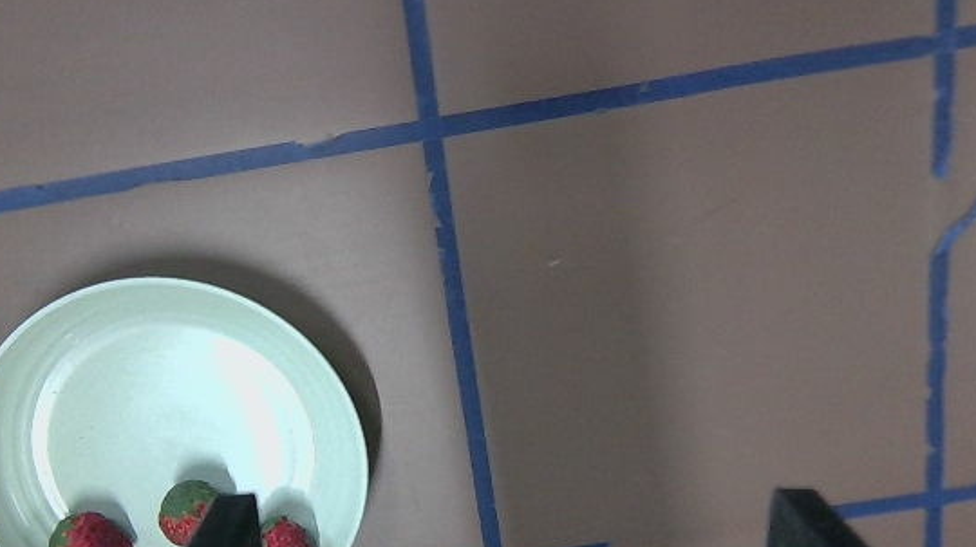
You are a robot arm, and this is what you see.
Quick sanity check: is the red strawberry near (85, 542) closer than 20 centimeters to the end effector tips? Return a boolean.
False
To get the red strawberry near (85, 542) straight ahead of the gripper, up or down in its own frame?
Down
